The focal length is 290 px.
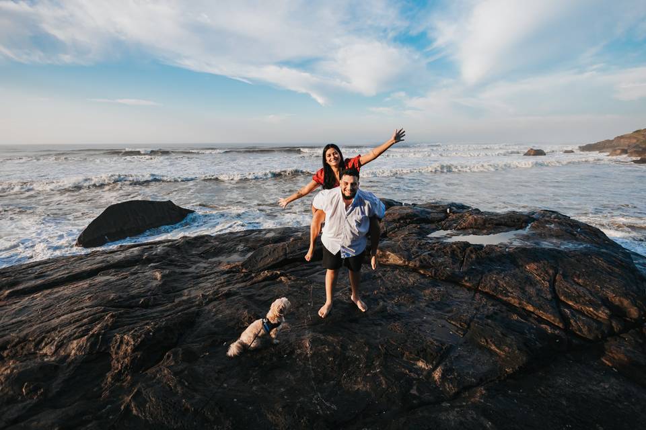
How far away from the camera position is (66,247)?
766 cm

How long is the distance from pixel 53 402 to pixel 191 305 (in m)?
1.57

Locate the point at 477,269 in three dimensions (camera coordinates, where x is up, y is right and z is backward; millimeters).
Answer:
(-833, 2375, -4391)

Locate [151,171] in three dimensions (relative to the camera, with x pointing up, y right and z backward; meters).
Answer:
(3.59, -14.24, -23.64)

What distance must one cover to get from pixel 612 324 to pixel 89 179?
972 inches

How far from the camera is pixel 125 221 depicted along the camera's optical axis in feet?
27.4

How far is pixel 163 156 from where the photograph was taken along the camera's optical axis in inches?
1476

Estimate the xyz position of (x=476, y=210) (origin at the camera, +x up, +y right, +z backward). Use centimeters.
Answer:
(11, 404, -749)

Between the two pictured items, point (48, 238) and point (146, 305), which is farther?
point (48, 238)

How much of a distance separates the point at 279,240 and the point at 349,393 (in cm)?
429

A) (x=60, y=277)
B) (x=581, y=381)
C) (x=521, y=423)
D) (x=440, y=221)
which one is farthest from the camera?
(x=440, y=221)

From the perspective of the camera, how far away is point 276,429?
2178mm

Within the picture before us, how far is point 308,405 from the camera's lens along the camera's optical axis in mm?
2389

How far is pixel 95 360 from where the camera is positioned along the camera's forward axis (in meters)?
2.83

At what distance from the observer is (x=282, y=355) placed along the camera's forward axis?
2.90 metres

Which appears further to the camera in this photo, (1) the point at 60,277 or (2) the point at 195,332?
(1) the point at 60,277

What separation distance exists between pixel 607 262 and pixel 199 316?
588cm

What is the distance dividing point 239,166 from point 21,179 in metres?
15.2

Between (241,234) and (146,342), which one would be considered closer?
(146,342)

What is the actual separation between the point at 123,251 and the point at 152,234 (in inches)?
106

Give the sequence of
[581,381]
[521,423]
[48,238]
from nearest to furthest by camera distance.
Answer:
[521,423], [581,381], [48,238]

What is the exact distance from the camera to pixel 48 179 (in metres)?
19.2

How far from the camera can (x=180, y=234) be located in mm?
8797
